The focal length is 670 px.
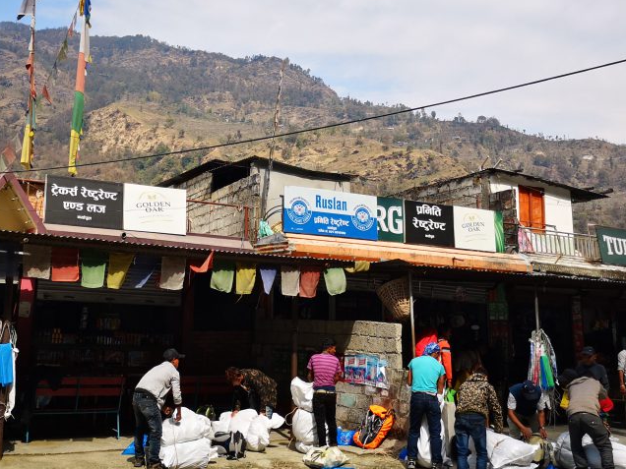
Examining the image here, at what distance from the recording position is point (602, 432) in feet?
29.3

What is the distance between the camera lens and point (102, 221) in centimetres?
1652

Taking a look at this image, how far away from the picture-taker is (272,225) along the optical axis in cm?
2028

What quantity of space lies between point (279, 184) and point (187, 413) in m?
14.0

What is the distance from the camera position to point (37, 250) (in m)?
9.84

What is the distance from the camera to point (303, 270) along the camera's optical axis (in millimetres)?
12192

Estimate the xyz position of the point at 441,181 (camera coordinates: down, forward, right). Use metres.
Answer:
(-2.23, 28.25, 5.32)

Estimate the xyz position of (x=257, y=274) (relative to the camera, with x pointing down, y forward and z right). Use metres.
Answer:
(0.75, 12.63, -1.05)

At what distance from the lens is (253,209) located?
2141 centimetres

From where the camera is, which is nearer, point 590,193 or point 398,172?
point 590,193

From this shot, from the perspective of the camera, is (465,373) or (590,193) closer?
(465,373)

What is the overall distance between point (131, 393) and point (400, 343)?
225 inches

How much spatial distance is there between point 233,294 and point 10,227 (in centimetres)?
529

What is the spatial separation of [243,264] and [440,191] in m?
18.1

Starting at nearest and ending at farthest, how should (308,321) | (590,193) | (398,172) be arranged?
(308,321) → (590,193) → (398,172)

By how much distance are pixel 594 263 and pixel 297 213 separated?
1184 cm

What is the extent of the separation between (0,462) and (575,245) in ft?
68.7

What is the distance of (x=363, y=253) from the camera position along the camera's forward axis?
744 inches

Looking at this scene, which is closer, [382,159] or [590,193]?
[590,193]

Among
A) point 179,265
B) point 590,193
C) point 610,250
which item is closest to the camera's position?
point 179,265

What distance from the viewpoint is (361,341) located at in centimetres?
1193

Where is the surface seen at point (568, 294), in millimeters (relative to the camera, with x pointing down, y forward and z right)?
(1624, 19191, 7018)

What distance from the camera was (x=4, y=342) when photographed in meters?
9.44
